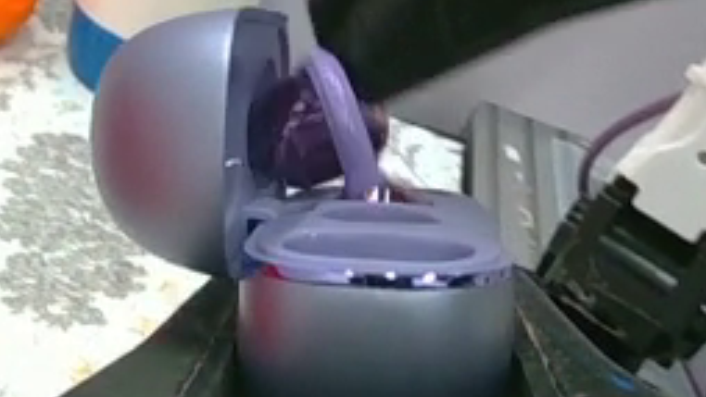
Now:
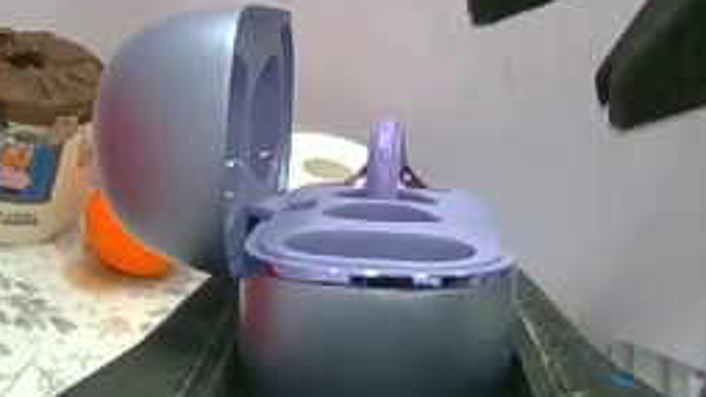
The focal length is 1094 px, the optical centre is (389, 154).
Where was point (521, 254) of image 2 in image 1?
hidden
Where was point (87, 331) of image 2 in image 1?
out of view
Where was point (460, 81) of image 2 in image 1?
out of view
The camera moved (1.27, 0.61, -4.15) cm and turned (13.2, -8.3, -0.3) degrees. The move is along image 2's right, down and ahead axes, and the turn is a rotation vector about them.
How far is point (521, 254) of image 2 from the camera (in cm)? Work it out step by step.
In image 1: hidden, so can't triangulate
Depth ≈ 83.1 cm
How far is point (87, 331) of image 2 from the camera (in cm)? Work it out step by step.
In image 1: out of view, so can't triangulate
Depth ≈ 66.6 cm
